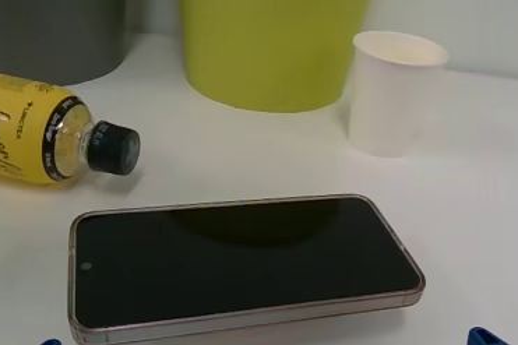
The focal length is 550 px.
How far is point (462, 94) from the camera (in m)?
0.576
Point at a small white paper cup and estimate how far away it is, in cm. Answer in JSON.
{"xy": [393, 85], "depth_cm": 39.7}
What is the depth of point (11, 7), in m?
0.435
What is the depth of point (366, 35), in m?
0.435
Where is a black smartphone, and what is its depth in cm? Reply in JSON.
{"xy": [124, 275], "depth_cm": 24.2}
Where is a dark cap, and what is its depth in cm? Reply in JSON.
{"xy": [108, 148], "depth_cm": 33.1}
